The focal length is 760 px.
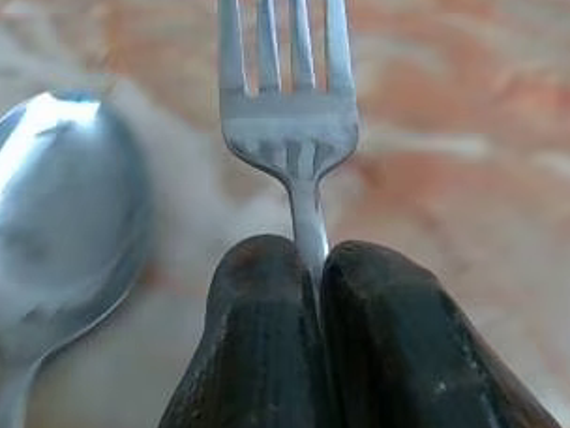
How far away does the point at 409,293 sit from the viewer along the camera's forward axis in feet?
0.25

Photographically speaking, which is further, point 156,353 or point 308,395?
point 156,353

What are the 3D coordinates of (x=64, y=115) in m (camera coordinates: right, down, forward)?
(-0.043, -0.019, 0.147)

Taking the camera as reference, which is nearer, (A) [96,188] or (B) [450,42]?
(A) [96,188]

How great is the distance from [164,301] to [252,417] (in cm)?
8.6

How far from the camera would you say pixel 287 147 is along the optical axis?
0.435ft

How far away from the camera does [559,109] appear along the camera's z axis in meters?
0.20

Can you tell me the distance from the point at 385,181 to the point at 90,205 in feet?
0.23

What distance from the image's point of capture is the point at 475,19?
9.10 inches

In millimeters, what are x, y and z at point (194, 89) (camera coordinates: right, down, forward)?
(-24, -32, 196)

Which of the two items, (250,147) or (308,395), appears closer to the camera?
(308,395)

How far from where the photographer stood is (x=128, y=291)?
5.65 inches

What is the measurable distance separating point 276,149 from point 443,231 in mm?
52

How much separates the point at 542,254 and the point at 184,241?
7.6 centimetres

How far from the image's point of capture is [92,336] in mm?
137

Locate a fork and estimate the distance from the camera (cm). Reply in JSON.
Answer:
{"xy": [289, 121], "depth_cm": 13.6}

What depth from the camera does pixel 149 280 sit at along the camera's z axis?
0.483 ft

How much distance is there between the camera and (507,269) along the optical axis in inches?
6.32
